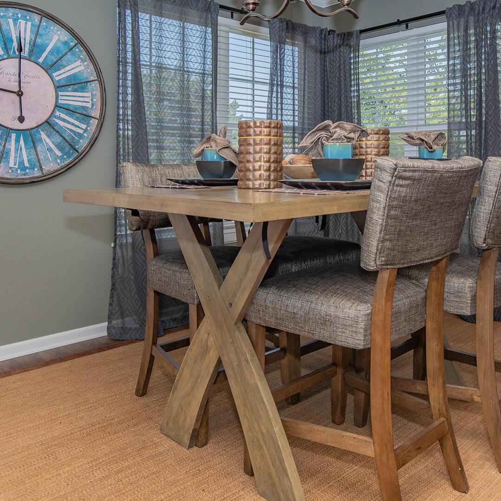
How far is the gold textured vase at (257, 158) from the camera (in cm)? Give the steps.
Edge pixels: (261, 119), (259, 189)
True span ≈ 23.1 cm
Span in pixels = √((261 − 259)² + (189 − 119)²) = 70 px
Focal length ≈ 540 px
Distance from the camera = focal length × true span ÷ span in pixels = 540 × 23.1 ÷ 70 = 178.2 cm
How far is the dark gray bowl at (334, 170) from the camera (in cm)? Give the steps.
Edge pixels: (312, 166), (363, 166)
True span ≈ 16.5 cm
Span in pixels = 363 − 312 = 51 px
Distance from the camera = focal length × true span ÷ span in pixels = 540 × 16.5 ÷ 51 = 174.7 cm
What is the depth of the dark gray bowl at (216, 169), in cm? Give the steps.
Edge pixels: (196, 166), (236, 167)
True span ≈ 15.4 cm
Span in pixels = √((236 − 196)² + (167 − 166)²) = 40 px
Distance from the camera = focal length × true span ÷ span in pixels = 540 × 15.4 ÷ 40 = 207.9 cm
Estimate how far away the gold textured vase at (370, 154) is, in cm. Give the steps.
Edge pixels: (371, 127), (371, 178)
True span ≈ 19.5 cm
Span in pixels = 178 − 127 = 51 px
Distance from the camera = focal length × true span ÷ span in pixels = 540 × 19.5 ÷ 51 = 206.5 cm
